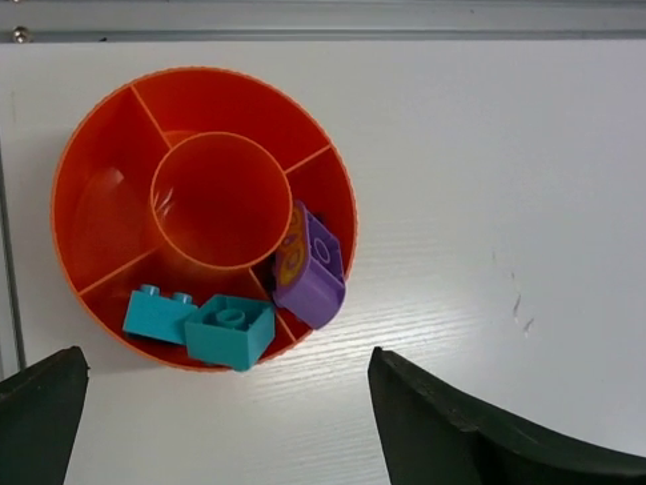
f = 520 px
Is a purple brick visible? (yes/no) yes
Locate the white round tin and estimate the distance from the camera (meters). I can't spot any white round tin.
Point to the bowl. (104, 111)
